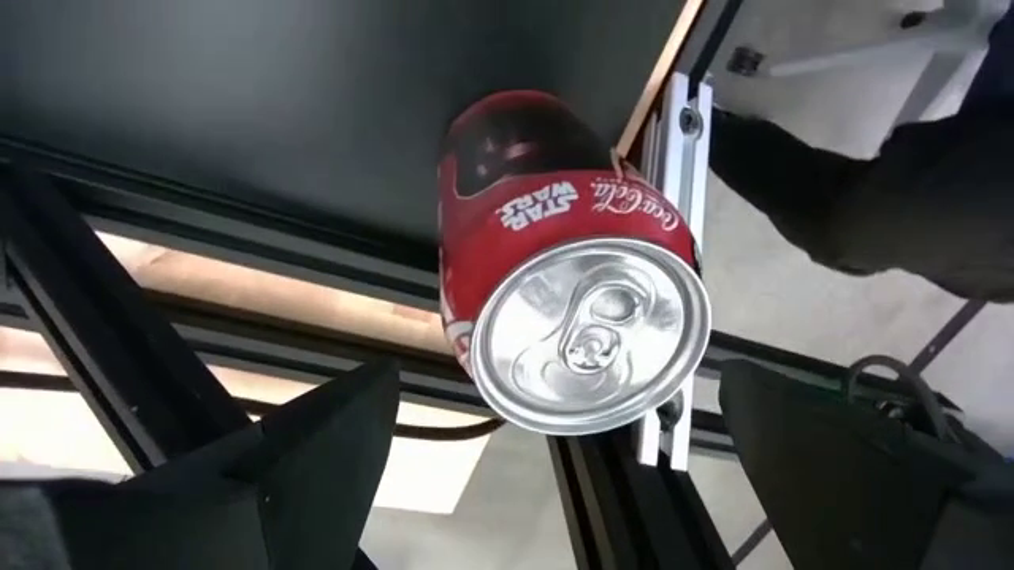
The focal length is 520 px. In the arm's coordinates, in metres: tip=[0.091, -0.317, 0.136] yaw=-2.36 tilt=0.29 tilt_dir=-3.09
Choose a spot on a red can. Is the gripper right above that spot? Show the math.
Red can: at (564, 260)
Where the gripper would land: (553, 365)
Offset right in the picture: about 0.001 m
Offset up in the picture: about 0.025 m
Picture right, in the arm's axes = (cos(yaw), sin(yaw)) = (cos(-2.36), sin(-2.36)) = (-0.710, -0.704)
Picture up, in the arm's axes = (-sin(yaw), cos(yaw)) = (0.704, -0.710)
Move = offset right * picture right + offset up * picture up = 0.001 * (-0.710, -0.704) + 0.025 * (0.704, -0.710) = (0.017, -0.018) m
Goal = tip + move = (0.091, -0.317) + (0.017, -0.018) = (0.108, -0.335) m
Length of the move = sqrt(0.017^2 + (-0.018)^2) = 0.025 m
Lined up (within 0.02 m)? 0.025 >= 0.02, so no
